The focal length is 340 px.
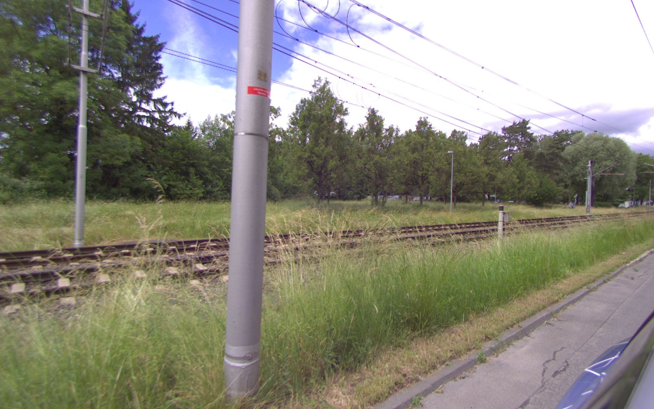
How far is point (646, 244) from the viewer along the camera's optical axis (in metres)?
11.8

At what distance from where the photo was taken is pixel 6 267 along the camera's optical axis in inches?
278

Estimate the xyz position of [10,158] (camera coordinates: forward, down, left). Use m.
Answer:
(21.71, -2.88, 20.48)

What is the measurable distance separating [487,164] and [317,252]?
41330mm

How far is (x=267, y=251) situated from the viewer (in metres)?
9.22

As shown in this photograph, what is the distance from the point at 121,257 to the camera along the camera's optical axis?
8.44 m

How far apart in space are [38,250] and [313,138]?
19.1 meters

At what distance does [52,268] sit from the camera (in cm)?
700

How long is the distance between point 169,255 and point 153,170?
69.8 feet

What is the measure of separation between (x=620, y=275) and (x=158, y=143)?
36021 mm

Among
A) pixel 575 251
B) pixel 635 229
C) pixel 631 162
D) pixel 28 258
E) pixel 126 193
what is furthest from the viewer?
pixel 631 162

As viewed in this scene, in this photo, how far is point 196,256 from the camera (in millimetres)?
7948

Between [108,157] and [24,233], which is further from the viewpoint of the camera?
[108,157]

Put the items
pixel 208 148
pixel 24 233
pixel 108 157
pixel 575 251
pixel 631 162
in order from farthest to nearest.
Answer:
pixel 631 162, pixel 208 148, pixel 108 157, pixel 24 233, pixel 575 251

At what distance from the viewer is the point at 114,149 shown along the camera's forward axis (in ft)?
77.1

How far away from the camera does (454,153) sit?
36.1m

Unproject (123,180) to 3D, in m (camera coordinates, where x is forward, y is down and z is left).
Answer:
(25.92, -1.77, 15.62)

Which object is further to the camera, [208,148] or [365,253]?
[208,148]

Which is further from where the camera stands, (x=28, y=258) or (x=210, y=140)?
(x=210, y=140)

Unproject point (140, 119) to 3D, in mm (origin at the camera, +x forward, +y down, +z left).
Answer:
(30922, -7508, 17095)

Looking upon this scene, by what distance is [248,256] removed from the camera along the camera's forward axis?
29.1ft

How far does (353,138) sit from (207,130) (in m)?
14.8

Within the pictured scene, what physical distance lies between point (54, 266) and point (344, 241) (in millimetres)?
8163
